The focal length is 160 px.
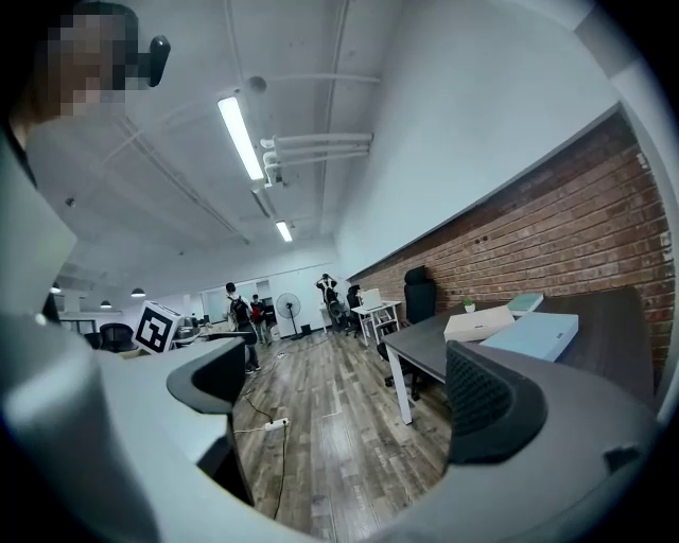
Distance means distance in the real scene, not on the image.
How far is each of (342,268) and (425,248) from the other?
3.653 metres

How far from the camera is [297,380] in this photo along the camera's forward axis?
1.992m

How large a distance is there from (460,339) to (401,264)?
1504 mm

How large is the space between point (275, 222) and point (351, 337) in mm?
3066

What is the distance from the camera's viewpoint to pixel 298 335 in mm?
4601

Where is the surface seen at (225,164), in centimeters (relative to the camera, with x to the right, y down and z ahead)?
(-178.7, -156.9, 192.2)

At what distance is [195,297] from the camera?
410.7 cm

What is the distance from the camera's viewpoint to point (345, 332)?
3.952 meters

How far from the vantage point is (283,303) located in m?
4.719

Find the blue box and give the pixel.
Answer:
(535, 335)

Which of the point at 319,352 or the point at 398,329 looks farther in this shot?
the point at 319,352

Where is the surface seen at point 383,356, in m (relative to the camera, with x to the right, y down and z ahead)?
(0.412, 0.881, 1.411)

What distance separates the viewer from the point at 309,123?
167.2cm

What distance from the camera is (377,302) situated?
2.181 meters

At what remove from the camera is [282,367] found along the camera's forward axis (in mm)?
2545

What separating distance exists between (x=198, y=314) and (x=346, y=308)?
472.5 cm

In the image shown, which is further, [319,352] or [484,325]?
[319,352]

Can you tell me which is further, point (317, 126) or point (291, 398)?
point (317, 126)
